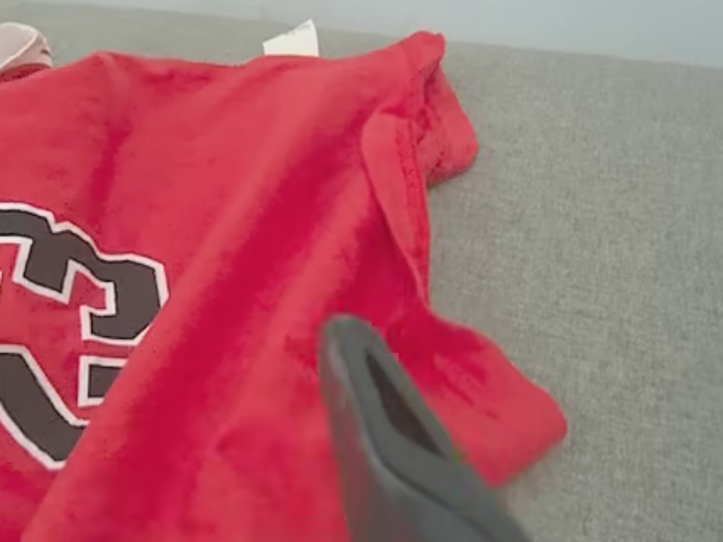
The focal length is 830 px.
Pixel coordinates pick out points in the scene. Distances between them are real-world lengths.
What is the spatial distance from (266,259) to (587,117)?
0.589 ft

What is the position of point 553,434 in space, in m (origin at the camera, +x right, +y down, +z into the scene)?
(0.050, 0.044, 0.232)

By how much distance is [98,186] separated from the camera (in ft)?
0.901

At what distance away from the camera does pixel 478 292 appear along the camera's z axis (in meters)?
0.276

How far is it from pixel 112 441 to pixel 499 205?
179mm

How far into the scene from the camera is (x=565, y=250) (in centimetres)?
29.5

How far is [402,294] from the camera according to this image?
0.255 meters

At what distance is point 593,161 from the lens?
341mm

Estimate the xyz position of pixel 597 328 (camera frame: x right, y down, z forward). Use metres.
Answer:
(0.070, 0.018, 0.269)

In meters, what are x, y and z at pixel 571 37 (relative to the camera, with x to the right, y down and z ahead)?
(0.132, -0.151, 0.581)

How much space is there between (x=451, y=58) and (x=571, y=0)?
0.184 m

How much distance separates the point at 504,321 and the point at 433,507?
19.0cm

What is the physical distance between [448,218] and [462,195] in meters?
0.016

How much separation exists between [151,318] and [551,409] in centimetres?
11.8

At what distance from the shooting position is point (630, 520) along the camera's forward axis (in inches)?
8.71

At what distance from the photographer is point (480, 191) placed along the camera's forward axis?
318 millimetres

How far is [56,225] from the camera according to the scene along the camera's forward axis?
24.8 centimetres

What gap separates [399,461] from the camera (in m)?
0.087
